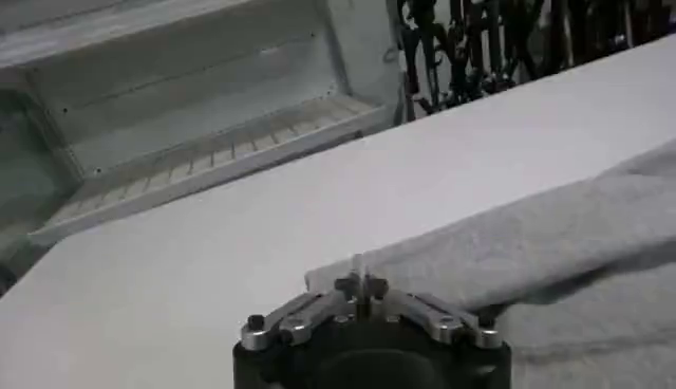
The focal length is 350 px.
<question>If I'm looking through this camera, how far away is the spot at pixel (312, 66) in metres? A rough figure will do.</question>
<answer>around 1.21 m</answer>
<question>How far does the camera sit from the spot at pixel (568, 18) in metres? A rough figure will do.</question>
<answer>around 1.16 m</answer>
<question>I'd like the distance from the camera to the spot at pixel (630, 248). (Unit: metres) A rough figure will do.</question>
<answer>around 0.23 m</answer>
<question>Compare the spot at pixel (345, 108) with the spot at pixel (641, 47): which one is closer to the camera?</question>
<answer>the spot at pixel (641, 47)</answer>
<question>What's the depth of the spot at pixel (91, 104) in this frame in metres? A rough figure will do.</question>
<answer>around 1.05 m</answer>
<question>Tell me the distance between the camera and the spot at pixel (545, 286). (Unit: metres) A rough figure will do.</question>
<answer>around 0.23 m</answer>
